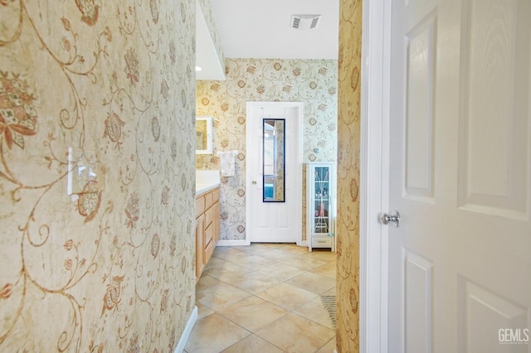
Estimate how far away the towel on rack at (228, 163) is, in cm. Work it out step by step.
Opposite edges: (227, 151), (227, 177)
Physical size ≈ 38.5 cm
Apparent size = 177 - 151 = 26 px
Focal length ≈ 260 px
Depth = focal length * physical size / apparent size = 260 * 38.5 / 26 = 385.0 cm
